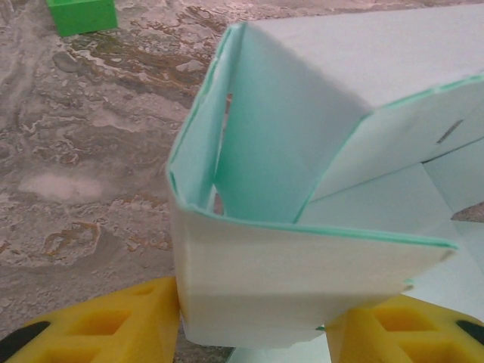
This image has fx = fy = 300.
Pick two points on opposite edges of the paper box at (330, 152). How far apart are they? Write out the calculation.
True span ≈ 7.2 cm
Endpoints: (320, 17), (342, 313)
Apparent span = sqrt((342 - 320)^2 + (313 - 17)^2) = 297 px
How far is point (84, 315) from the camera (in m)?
0.068
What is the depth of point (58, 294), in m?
0.118
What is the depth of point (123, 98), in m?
0.158
